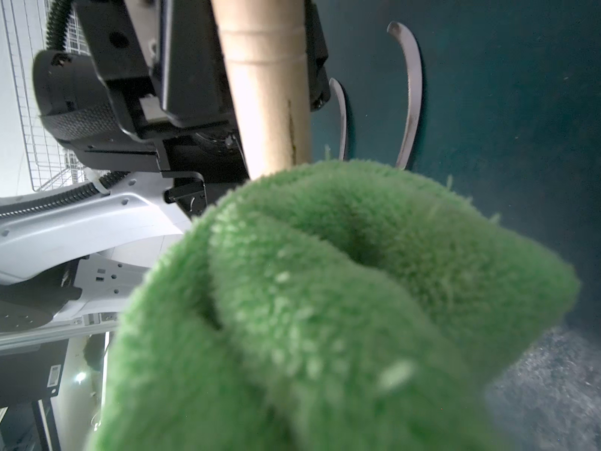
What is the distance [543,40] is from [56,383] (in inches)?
47.80

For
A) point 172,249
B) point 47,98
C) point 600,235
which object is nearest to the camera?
point 172,249

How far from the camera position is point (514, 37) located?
0.164 metres

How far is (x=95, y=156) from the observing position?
0.637 feet

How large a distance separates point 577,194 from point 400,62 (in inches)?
7.71

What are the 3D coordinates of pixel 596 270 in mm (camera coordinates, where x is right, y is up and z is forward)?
(166, -23, 128)

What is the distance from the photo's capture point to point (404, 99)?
25.2 cm

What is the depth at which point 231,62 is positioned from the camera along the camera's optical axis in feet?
0.221

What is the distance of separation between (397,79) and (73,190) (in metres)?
0.307

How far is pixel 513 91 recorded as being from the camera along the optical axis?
16.5 cm

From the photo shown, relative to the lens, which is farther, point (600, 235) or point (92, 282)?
point (92, 282)

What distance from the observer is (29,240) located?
0.221 metres

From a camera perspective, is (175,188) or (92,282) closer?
(175,188)

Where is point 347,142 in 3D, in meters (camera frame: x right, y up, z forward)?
(0.065, 0.105, 0.337)

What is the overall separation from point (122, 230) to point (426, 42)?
0.320 m

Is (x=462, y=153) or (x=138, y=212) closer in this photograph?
(x=462, y=153)

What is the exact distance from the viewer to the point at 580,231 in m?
0.134

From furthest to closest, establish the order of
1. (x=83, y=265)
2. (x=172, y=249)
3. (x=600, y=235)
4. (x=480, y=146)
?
(x=83, y=265), (x=480, y=146), (x=600, y=235), (x=172, y=249)

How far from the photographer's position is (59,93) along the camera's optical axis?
15.0 centimetres

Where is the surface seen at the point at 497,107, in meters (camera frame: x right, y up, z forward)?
(0.145, 0.081, 0.174)

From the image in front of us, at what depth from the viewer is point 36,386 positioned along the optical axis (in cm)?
77.9

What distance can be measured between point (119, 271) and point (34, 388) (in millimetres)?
784

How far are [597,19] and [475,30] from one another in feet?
0.247
